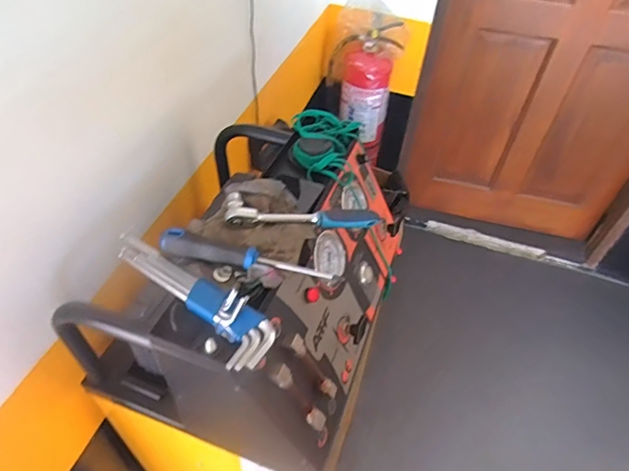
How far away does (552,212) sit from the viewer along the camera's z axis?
5.693ft

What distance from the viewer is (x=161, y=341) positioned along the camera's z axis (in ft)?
1.472

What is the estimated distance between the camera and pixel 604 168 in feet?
5.116

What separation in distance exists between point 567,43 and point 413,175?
2.183 feet

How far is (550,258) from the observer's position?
1770mm

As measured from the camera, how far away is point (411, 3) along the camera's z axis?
146.7cm

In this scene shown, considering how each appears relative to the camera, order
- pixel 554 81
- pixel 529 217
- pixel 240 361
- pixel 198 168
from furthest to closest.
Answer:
pixel 529 217
pixel 554 81
pixel 198 168
pixel 240 361

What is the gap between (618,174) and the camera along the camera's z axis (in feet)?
5.086

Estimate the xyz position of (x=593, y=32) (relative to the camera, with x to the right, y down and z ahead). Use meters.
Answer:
(0.774, -0.563, 1.272)

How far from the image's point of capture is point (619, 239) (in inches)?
64.39

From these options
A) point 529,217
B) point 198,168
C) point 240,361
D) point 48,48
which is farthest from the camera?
point 529,217

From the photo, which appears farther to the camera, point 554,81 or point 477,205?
point 477,205

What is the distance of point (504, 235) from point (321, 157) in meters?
1.390

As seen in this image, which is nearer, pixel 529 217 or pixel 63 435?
pixel 63 435

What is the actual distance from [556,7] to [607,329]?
46.50 inches

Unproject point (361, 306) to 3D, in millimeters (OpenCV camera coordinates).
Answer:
(70, 107, 686)

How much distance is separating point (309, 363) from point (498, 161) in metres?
1.401

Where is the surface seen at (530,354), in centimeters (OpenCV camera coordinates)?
(86.5, 47.6, 183.6)

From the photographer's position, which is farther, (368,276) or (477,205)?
(477,205)

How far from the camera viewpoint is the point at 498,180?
1732 mm

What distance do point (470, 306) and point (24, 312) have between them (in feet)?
5.537

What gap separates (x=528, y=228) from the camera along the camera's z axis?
180.4 centimetres

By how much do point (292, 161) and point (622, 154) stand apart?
134.0 cm
